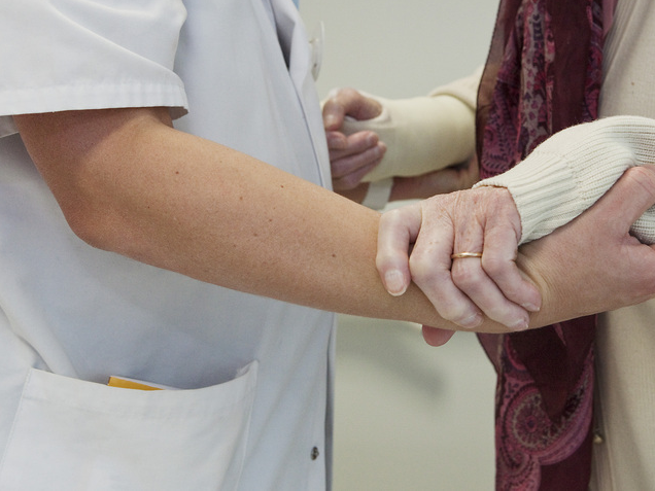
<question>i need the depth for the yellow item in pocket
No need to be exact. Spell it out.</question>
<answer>fifty-nine centimetres</answer>
